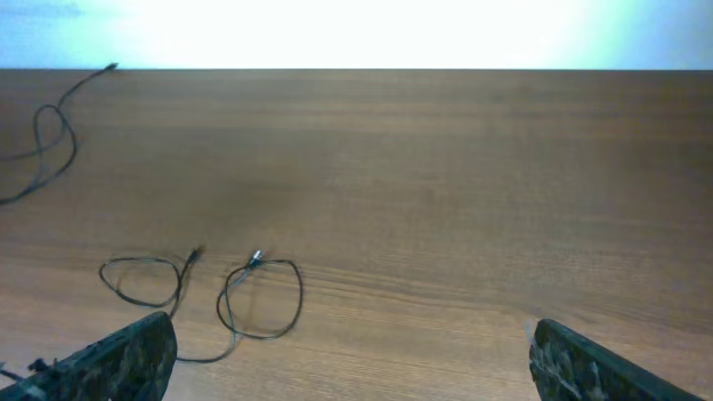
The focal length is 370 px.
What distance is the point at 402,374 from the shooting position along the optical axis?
42.3 centimetres

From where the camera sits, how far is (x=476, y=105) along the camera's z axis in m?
0.61

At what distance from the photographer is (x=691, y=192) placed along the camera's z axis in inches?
19.31

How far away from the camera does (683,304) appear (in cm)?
42.4

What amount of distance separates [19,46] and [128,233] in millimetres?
541

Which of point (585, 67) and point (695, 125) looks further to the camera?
point (585, 67)

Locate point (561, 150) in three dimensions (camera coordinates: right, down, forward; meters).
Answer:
(0.305, -0.074, 0.546)

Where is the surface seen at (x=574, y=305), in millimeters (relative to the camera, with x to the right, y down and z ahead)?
(259, 125, 438)

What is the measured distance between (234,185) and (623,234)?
55.1 centimetres

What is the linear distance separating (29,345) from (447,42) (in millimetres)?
756

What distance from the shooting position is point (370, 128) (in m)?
0.61

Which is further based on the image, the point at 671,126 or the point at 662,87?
the point at 662,87

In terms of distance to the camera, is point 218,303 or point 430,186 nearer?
point 218,303

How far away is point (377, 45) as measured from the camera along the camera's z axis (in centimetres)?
63.8

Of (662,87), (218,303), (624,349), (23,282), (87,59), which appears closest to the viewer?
(624,349)

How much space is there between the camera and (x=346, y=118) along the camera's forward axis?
625 mm

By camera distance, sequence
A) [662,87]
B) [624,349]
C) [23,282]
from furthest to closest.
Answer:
1. [662,87]
2. [23,282]
3. [624,349]

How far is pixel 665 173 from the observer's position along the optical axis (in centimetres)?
50.8

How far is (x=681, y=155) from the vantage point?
1.703 ft

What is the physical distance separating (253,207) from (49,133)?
471 mm

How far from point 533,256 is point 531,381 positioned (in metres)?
0.15

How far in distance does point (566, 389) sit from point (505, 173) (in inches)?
19.45

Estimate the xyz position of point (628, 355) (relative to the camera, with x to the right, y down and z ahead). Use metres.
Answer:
(0.300, 0.171, 0.405)
